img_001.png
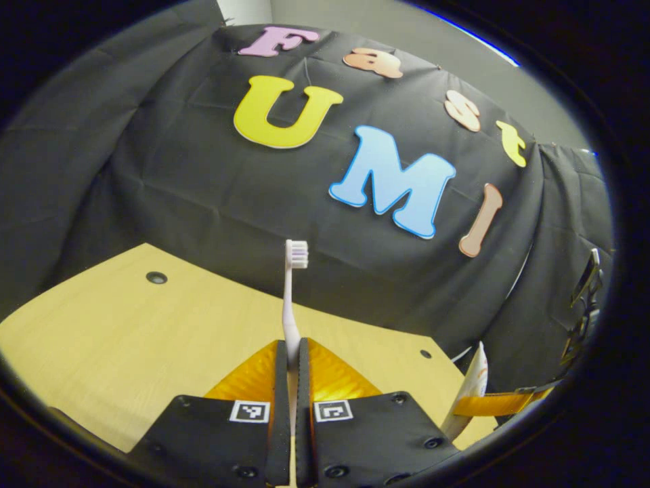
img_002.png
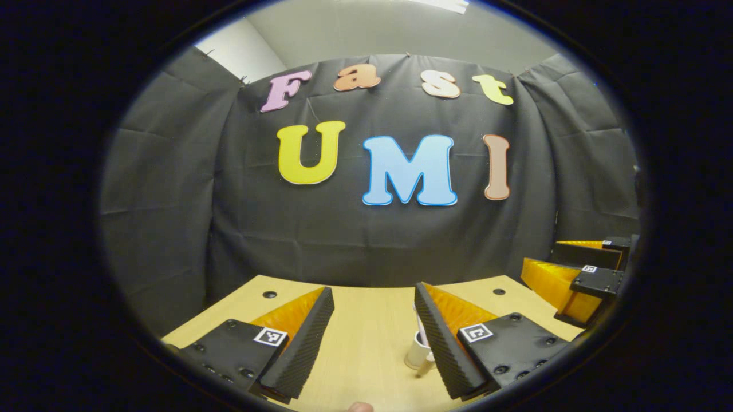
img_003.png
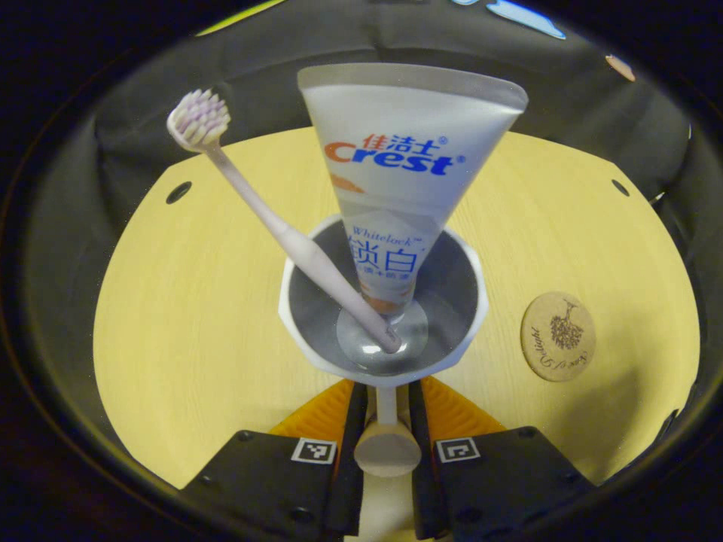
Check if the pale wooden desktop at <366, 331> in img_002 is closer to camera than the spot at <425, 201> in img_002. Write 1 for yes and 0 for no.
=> 1
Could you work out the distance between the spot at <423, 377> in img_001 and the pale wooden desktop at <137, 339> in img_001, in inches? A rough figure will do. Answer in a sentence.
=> A string stretched from the spot at <423, 377> in img_001 to the pale wooden desktop at <137, 339> in img_001 would measure 29 inches.
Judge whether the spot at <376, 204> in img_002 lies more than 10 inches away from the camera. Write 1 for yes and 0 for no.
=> 1
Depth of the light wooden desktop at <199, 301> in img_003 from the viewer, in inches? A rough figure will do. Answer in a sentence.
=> The range from the camera to the light wooden desktop at <199, 301> in img_003 is 8 inches.
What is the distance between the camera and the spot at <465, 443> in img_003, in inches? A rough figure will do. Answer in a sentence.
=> Looking through the camera, the spot at <465, 443> in img_003 is about 2 inches away.
